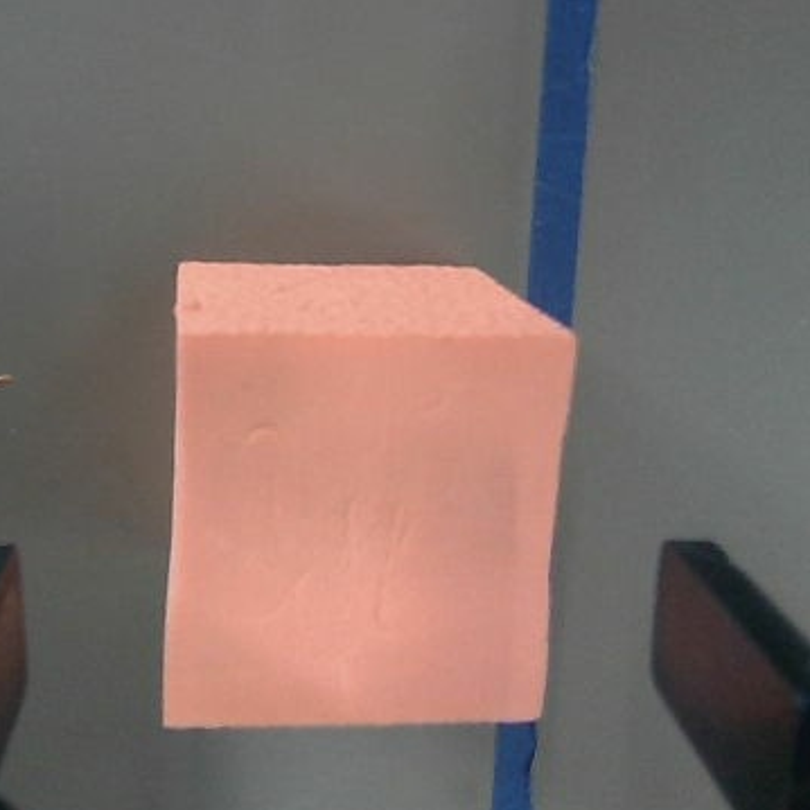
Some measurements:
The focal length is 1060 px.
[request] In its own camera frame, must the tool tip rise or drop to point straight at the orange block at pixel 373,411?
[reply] Per the wrist feed, pointing the jaws at the orange block at pixel 373,411 needs a move up.
